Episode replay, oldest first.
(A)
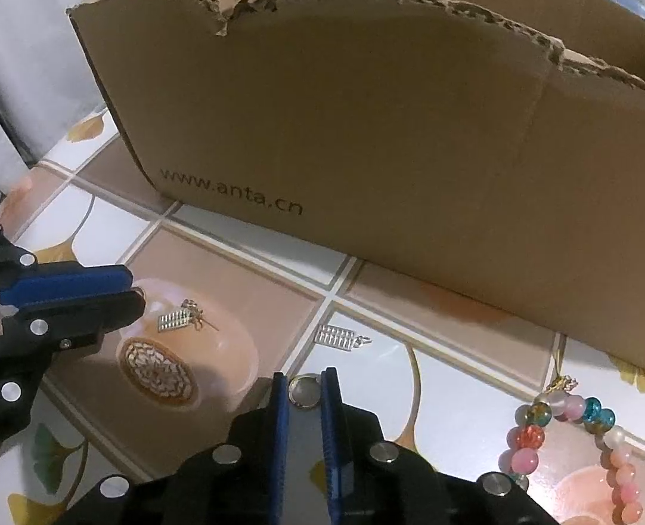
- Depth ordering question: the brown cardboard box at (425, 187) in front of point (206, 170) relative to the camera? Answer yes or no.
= Yes.
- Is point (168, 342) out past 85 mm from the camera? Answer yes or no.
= Yes.
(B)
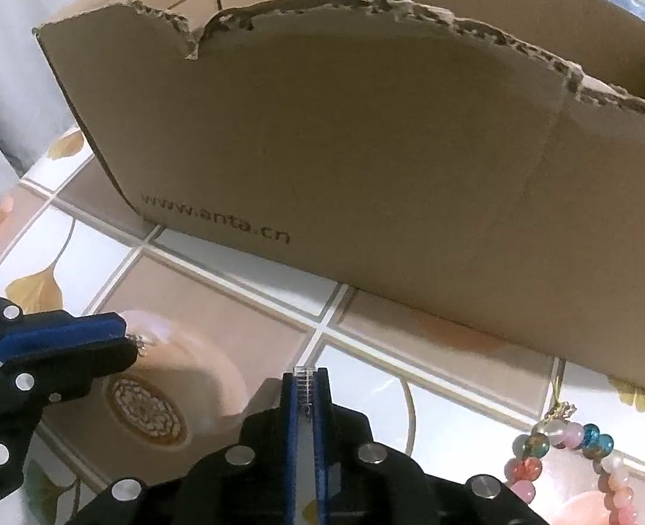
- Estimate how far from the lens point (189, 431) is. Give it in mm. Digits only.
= 118
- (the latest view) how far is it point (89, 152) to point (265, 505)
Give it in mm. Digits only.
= 254
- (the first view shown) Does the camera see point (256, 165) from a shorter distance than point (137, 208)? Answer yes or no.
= Yes.
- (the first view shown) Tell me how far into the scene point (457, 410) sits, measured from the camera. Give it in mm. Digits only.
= 121
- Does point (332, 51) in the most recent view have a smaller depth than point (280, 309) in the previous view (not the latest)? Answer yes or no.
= Yes.
